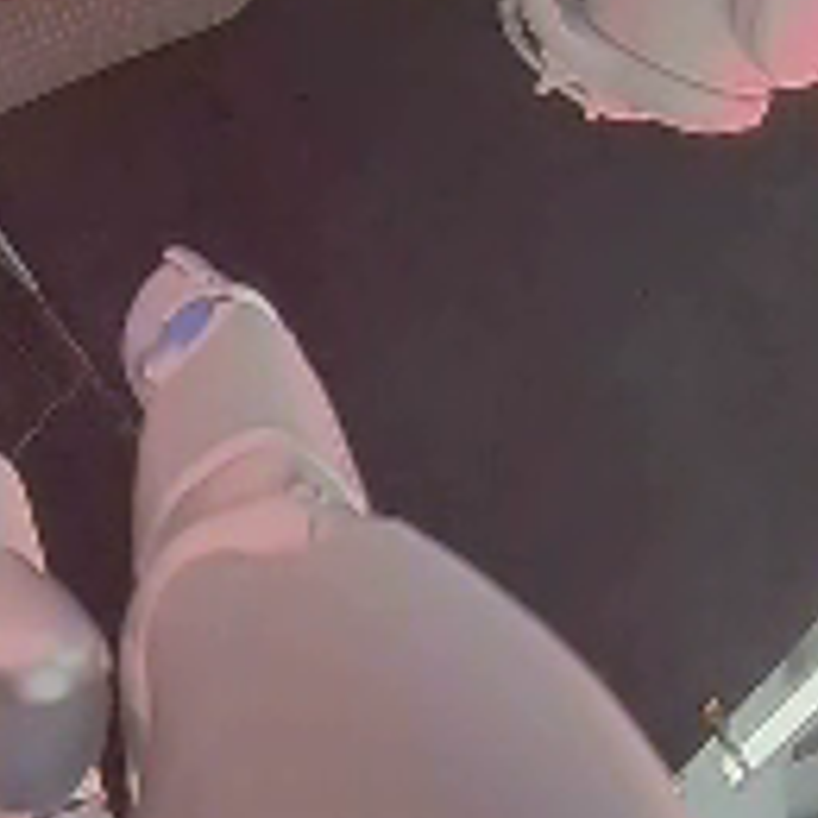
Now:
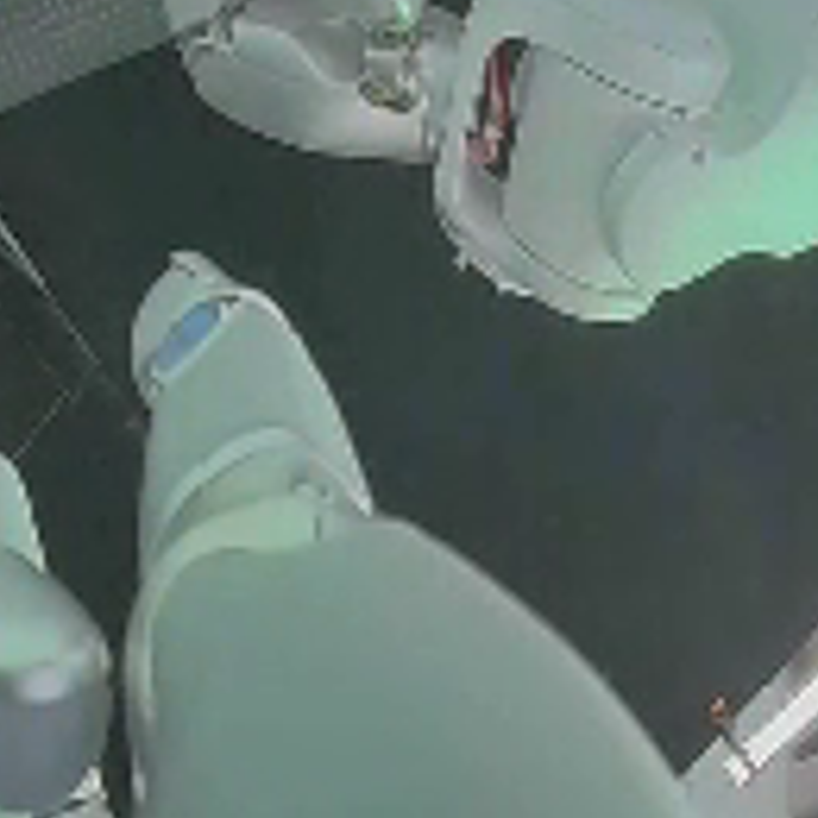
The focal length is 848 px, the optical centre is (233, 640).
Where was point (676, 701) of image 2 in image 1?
[670, 702]
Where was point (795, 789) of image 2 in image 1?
[792, 790]
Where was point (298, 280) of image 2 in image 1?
[292, 279]
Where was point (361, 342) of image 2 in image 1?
[354, 345]
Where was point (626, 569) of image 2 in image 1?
[619, 570]
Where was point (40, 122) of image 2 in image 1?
[33, 127]
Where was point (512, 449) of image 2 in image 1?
[505, 451]
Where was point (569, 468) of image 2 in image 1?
[562, 470]
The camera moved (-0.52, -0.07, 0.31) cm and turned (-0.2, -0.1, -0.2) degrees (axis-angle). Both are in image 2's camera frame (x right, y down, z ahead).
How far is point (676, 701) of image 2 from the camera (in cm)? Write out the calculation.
In image 1: (670, 702)
Lens distortion: too large to triangulate
Depth by eye ≈ 112.1 cm
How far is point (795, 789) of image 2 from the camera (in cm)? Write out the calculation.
In image 1: (792, 790)
Lens distortion: too large to triangulate
Depth by eye ≈ 251.9 cm
